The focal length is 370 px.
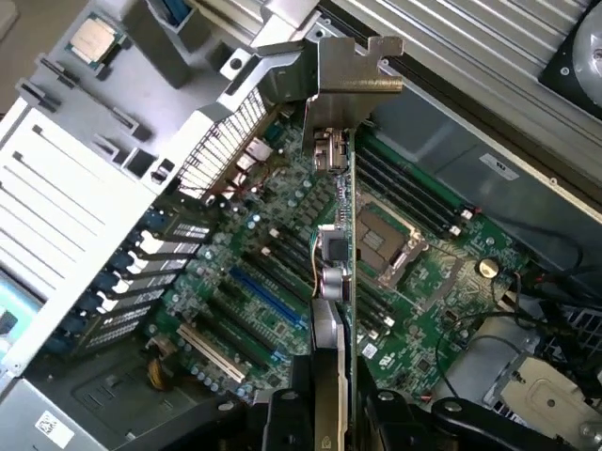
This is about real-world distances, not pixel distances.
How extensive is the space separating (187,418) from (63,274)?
1.403ft

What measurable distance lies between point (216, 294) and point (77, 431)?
0.577ft

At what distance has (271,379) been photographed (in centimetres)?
39.0

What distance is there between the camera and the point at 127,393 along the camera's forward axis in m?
0.315

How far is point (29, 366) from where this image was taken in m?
0.266

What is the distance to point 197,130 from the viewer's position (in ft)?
0.842

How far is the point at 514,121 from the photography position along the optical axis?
41.9 centimetres

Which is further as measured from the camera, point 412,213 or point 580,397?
point 412,213

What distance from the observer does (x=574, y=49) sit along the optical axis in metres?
0.406

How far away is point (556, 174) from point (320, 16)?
0.193 m

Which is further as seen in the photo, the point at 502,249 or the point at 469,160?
the point at 502,249

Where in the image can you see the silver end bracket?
[351,70]

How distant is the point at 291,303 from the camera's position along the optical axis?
395 mm

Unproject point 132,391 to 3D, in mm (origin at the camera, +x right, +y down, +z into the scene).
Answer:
(-147, 142, 322)

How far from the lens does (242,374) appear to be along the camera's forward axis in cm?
37.8

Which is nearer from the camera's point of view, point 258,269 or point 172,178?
point 172,178

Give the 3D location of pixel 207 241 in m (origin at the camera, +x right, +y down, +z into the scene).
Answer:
(-0.102, 0.012, 0.406)

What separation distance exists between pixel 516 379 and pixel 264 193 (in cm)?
28.9
